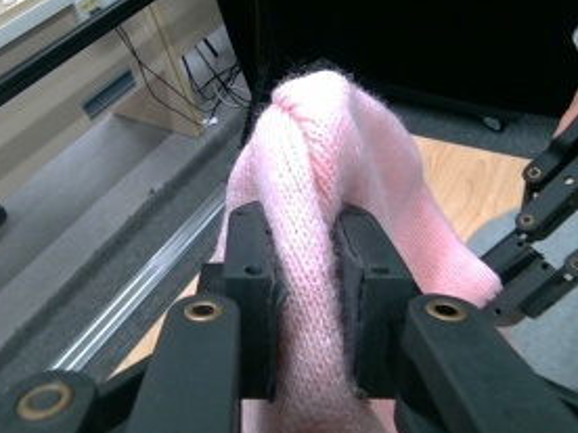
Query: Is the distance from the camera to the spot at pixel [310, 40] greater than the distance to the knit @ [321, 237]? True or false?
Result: true
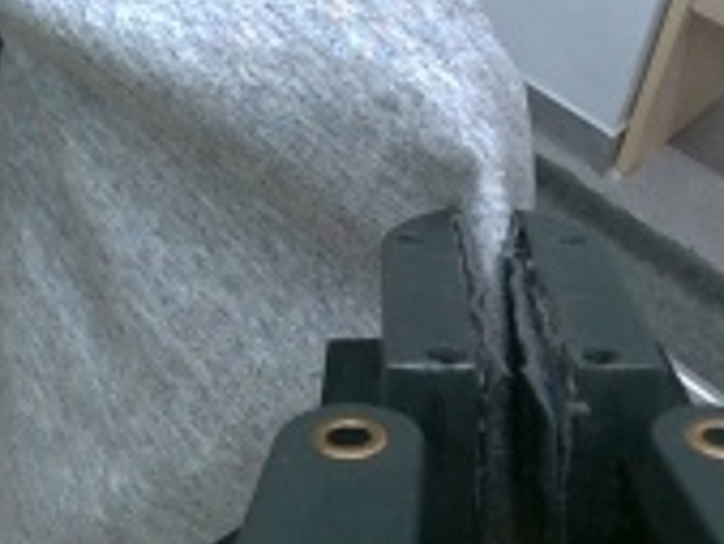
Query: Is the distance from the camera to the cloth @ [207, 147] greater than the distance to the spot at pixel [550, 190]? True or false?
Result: false
